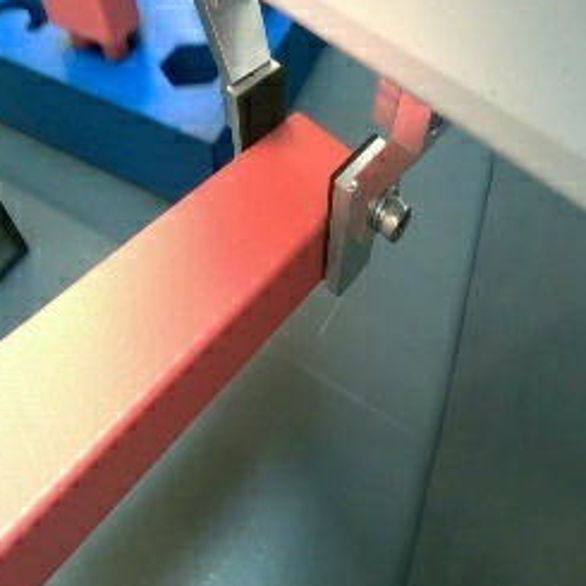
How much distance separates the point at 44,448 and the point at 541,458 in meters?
0.16

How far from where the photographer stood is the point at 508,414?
0.16 m

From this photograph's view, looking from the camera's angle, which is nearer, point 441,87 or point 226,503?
point 441,87

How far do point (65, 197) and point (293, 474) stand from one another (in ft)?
0.68

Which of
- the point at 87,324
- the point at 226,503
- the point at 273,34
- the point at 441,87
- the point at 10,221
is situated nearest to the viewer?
the point at 441,87

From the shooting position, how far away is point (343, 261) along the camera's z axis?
133 millimetres

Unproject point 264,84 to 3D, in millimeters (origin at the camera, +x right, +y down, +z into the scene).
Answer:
(-11, -59, 140)

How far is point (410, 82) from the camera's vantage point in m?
0.07

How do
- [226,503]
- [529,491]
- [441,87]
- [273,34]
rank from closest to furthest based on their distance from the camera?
[441,87], [529,491], [226,503], [273,34]

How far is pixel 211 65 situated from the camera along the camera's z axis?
25.7cm

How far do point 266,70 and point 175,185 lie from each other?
117 millimetres

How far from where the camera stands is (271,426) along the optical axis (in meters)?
0.18

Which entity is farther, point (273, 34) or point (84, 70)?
point (273, 34)

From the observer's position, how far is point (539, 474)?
0.14 meters

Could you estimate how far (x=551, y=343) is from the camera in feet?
0.53

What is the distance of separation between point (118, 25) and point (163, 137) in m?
0.06

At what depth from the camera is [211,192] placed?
0.431 ft

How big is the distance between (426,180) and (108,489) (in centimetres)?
24.4

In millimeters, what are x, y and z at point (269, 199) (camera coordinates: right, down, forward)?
(-8, -25, 131)

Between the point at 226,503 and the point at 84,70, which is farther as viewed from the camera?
the point at 84,70

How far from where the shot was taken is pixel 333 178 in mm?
115

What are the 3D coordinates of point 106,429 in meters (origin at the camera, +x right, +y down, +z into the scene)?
(-0.048, 0.026, 0.093)

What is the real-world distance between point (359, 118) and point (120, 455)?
262 millimetres
